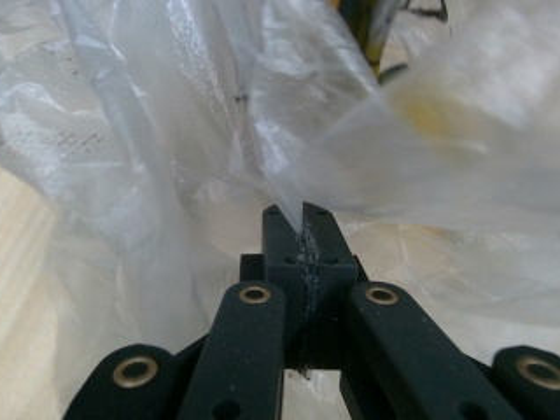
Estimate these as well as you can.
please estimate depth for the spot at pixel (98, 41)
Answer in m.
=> Approx. 0.172 m
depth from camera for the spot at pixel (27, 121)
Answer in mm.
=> Approx. 171 mm
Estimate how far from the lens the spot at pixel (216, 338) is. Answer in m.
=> Approx. 0.063 m
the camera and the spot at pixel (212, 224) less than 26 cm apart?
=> Yes
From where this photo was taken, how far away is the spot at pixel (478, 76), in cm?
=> Approx. 17.4 cm
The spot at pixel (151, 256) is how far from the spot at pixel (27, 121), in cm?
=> Approx. 9.0 cm
